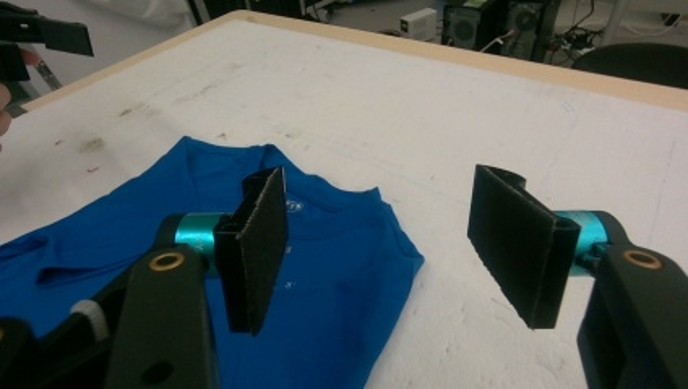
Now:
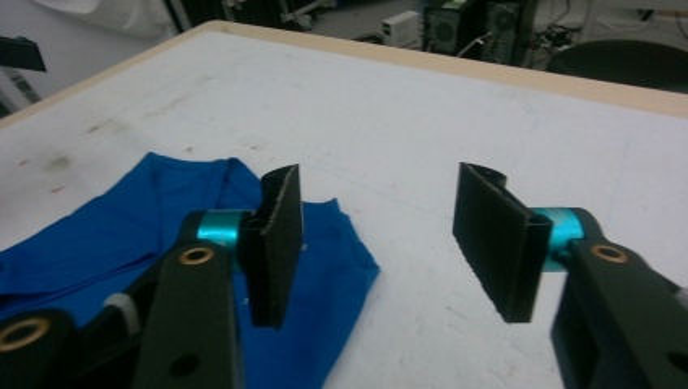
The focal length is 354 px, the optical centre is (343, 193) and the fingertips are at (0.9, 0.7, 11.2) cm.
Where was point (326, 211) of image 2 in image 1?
[367, 200]
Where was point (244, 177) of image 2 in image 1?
[280, 164]
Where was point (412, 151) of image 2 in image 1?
[450, 144]
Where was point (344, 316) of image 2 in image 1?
[391, 304]
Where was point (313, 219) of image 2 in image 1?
[354, 207]
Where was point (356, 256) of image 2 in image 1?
[399, 245]
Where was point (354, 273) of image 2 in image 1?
[401, 260]
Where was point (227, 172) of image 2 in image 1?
[264, 158]
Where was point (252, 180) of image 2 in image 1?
[289, 167]
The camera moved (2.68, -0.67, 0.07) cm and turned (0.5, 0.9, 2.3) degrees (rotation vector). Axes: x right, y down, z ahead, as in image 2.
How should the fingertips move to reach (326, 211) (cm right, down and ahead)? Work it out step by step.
In image 1: (367, 200)
Lens distortion: small
Corrected for the turn = (367, 200) rotated by (-0.5, -0.9, -2.3) degrees = (362, 202)
Shift in x = 362 - 326 = 36 px
Pixels from centre = 362 - 343 = 19 px
Depth = (focal length · move right - pixels from centre · move ahead) / shift = (354 · 2.68 - 19 · 0.07) / 36 = (948.72 - 1.33) / 36 = 947.39 / 36 = 26.3 cm
Right of the camera = (x - centre x) · depth / focal length = (326 - 343) · 26.3 / 354 = -1.3 cm
Down from the camera = (y - centre y) · depth / focal length = (211 - 193) · 26.3 / 354 = 1.3 cm
From the fingertips = (right, down, depth) - fingertips = (-1.3, 1.3, 26.3) - (0.9, 0.7, 11.2) = (-2.2, 0.6, 15.1) cm
Between the fingers? no
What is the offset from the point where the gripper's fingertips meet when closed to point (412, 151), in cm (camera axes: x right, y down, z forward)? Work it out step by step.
In image 1: (450, 144)
Lens distortion: small
Corrected for the turn = (450, 144) rotated by (-0.5, -0.9, -2.3) degrees = (442, 143)
Shift in x = 442 - 412 = 30 px
Pixels from centre = 442 - 343 = 99 px
Depth = (focal length · move right - pixels from centre · move ahead) / shift = (354 · 2.68 - 99 · 0.07) / 30 = (948.72 - 6.93) / 30 = 941.79 / 30 = 31.4 cm
Right of the camera = (x - centre x) · depth / focal length = (412 - 343) · 31.4 / 354 = 6.1 cm
Down from the camera = (y - centre y) · depth / focal length = (151 - 193) · 31.4 / 354 = -3.7 cm
From the fingertips = (right, down, depth) - fingertips = (6.1, -3.7, 31.4) - (0.9, 0.7, 11.2) = (5.2, -4.4, 20.2) cm
Between the fingers? no
